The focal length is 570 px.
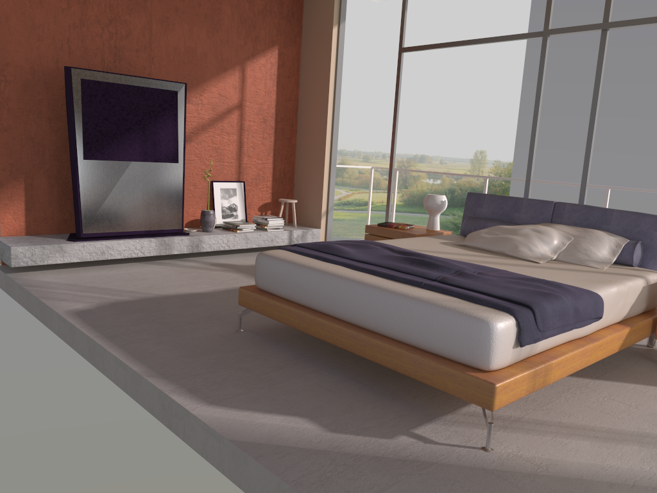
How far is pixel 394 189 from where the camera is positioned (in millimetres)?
7432

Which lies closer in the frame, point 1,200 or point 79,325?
point 79,325

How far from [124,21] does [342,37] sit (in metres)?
2.55

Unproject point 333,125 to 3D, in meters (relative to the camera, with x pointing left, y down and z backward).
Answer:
(-0.07, -1.50, -7.07)

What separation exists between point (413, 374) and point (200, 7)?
5.13 metres

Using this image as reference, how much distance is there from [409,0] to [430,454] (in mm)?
23409

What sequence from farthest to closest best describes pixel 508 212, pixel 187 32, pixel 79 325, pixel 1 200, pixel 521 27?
pixel 521 27
pixel 187 32
pixel 1 200
pixel 508 212
pixel 79 325

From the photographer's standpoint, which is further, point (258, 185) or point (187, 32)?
point (258, 185)

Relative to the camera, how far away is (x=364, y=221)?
24381mm

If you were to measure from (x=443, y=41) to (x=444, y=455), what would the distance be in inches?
915

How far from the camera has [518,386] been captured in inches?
101

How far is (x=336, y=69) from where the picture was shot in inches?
274

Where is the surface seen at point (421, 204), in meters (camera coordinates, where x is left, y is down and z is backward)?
(-3.97, -1.80, -24.38)

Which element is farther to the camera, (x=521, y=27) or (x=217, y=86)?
(x=521, y=27)

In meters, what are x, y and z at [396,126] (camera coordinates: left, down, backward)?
(-0.76, -1.35, -6.40)

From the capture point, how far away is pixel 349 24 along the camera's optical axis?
23018mm

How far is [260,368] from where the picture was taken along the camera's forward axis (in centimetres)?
325

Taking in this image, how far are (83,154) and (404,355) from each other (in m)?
3.88

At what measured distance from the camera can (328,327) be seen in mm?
3191

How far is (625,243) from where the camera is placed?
160 inches

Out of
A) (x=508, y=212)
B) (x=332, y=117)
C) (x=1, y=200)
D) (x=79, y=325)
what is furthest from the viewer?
(x=332, y=117)

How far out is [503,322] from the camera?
2.54 metres

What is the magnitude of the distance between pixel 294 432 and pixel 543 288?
1496 mm
